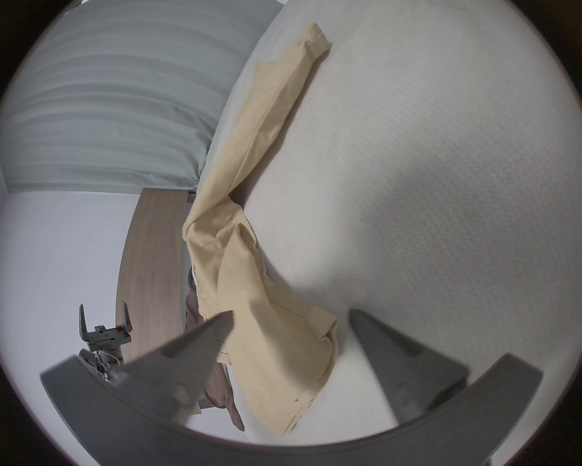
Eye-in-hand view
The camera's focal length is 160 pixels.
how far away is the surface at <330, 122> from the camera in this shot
84 mm.

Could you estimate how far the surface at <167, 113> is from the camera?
654 mm.

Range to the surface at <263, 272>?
138 mm.

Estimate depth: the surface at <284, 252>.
120 mm.

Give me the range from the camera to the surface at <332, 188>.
84 mm.

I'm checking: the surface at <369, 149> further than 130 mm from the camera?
No.

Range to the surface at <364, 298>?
66 mm.

